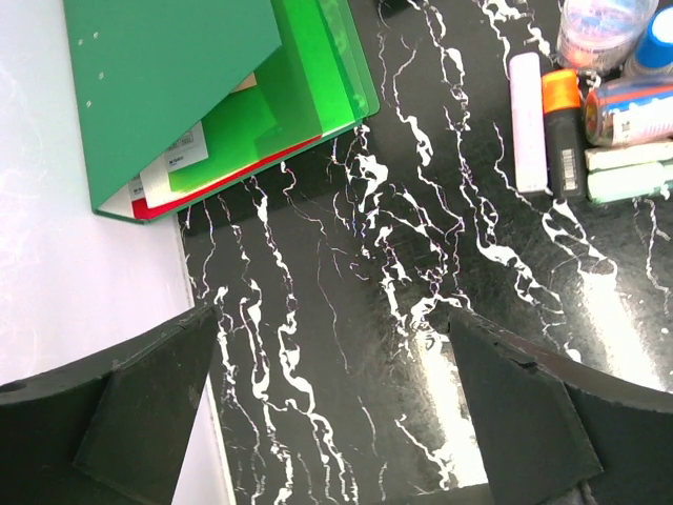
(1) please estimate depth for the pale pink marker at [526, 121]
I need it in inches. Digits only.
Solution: 13.4
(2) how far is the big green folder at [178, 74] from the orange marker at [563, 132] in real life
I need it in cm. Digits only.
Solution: 32.8
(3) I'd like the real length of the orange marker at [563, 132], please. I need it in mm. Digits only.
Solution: 107
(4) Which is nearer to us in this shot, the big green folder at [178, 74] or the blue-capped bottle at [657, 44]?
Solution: blue-capped bottle
